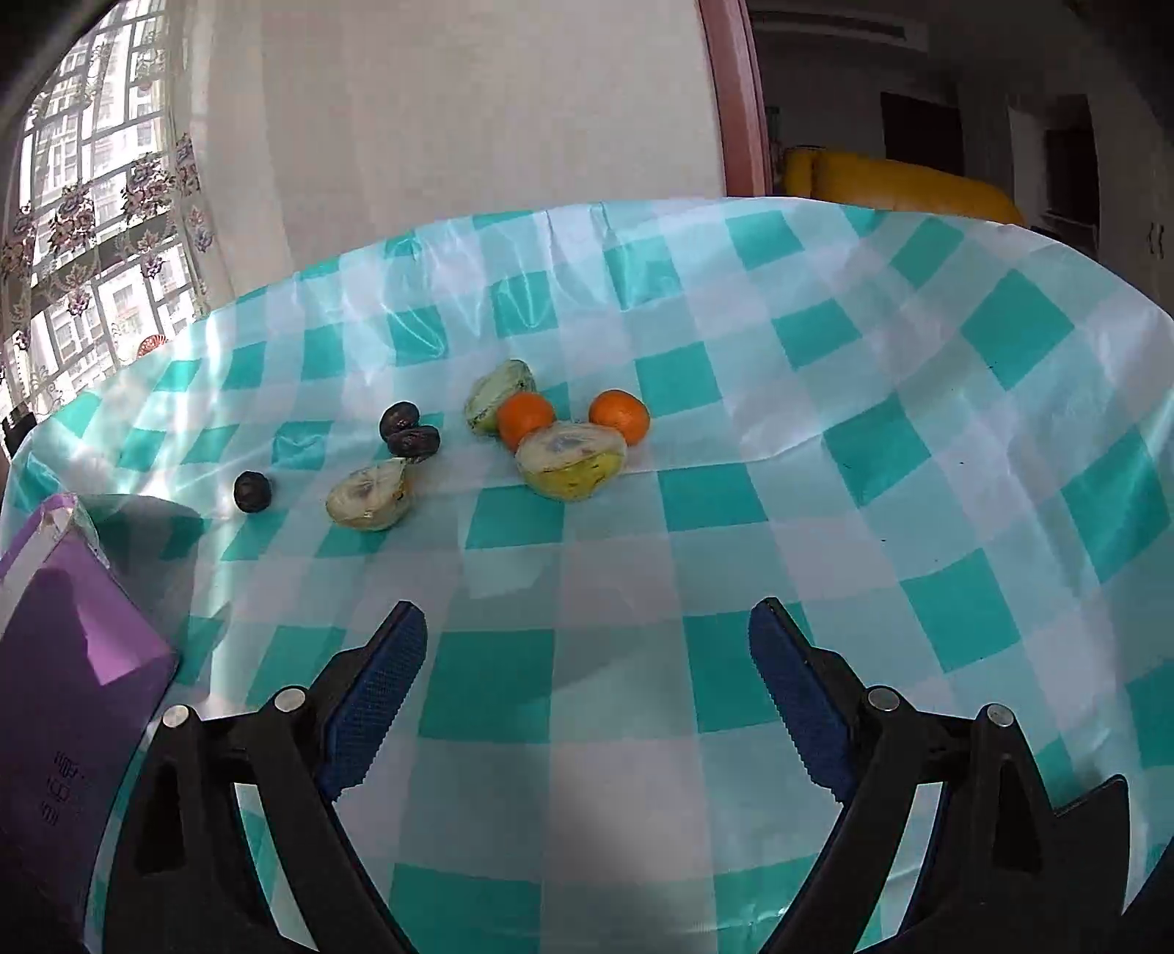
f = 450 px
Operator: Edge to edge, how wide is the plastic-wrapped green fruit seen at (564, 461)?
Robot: 6.2 cm
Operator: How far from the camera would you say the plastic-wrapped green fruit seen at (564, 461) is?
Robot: 24.4 cm
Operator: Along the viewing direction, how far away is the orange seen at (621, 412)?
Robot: 28.1 cm
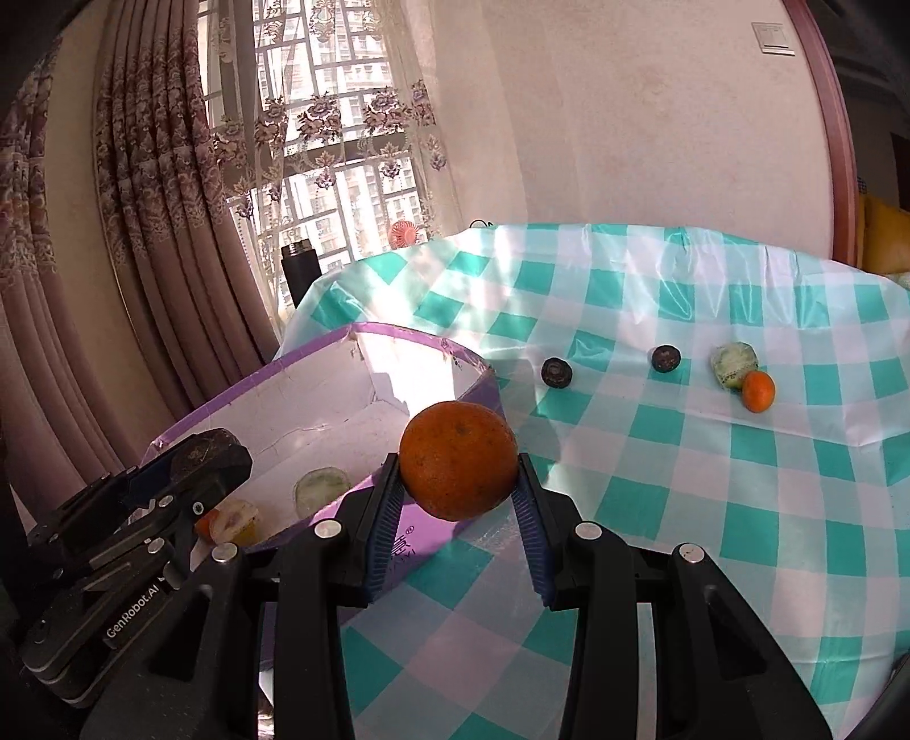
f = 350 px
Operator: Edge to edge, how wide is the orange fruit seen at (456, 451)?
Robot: 3.8 cm
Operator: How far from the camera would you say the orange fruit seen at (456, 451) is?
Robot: 10.3 cm
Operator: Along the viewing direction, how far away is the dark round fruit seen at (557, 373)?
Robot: 41.0 cm
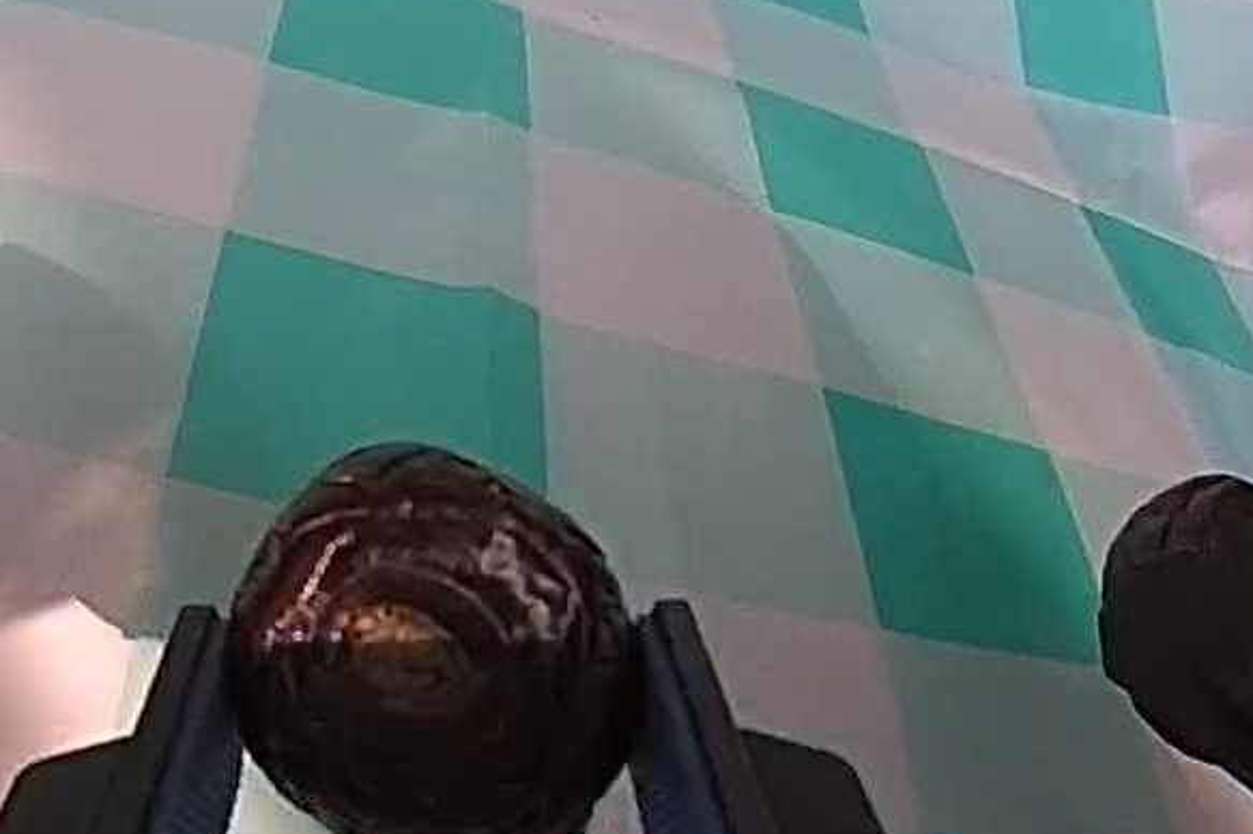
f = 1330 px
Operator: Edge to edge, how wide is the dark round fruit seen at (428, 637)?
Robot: 3.7 cm
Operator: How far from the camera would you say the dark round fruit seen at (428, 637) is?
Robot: 10.8 cm
